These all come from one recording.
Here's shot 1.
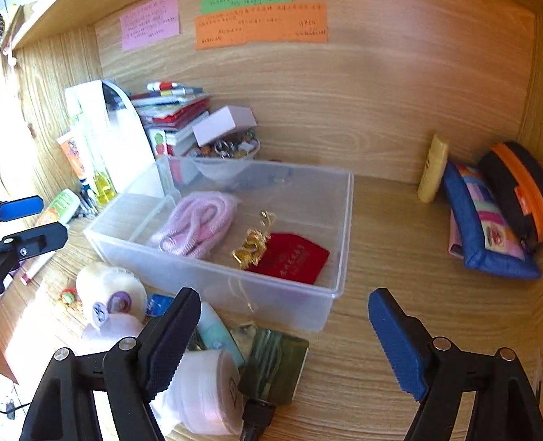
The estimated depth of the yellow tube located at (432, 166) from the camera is 29.5 centimetres.
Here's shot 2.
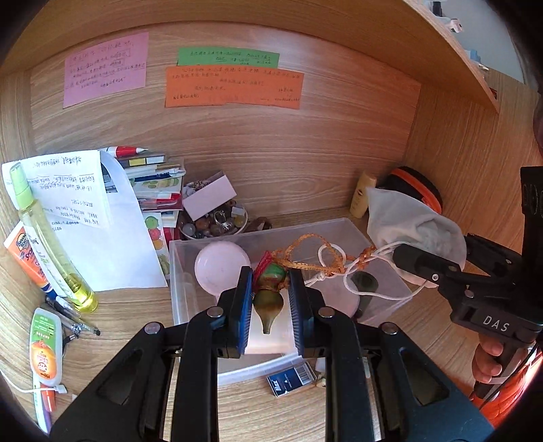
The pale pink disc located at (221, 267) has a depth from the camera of 21.1 centimetres.
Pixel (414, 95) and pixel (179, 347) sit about 58.1 centimetres from each other.
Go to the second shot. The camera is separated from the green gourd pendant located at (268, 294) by 10.4 centimetres.
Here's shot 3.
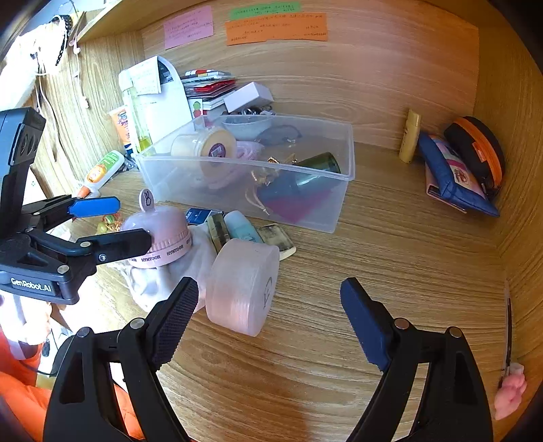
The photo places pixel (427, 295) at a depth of 15.0 centimetres.
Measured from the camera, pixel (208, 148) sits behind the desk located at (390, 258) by 3.1 centimetres.
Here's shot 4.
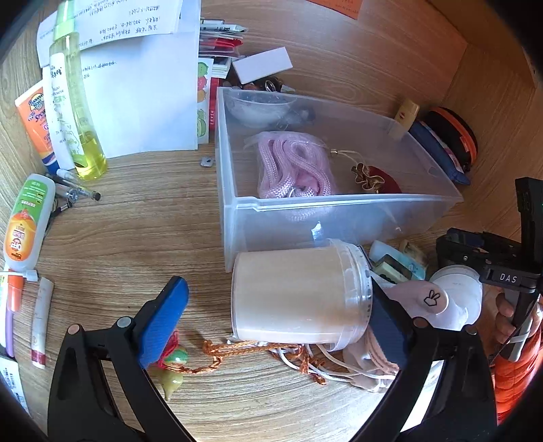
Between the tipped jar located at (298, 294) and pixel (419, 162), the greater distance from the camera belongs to pixel (419, 162).
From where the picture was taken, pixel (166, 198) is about 18.0 centimetres away.
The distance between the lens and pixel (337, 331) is 9.0 centimetres.
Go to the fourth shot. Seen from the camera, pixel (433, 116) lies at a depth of 32.3 centimetres.
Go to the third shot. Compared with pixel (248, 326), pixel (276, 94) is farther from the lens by 25.7 centimetres.
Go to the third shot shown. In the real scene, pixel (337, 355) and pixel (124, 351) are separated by 13.8 centimetres, point to point.
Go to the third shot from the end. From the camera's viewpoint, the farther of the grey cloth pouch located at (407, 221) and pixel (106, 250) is pixel (106, 250).
